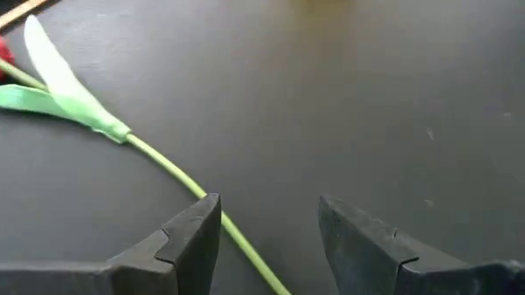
The displacement from the fingertips to the red tulip @ (97, 122) in the end-effector frame is 0.095 metres left, 0.021 metres up and 0.060 metres forward.
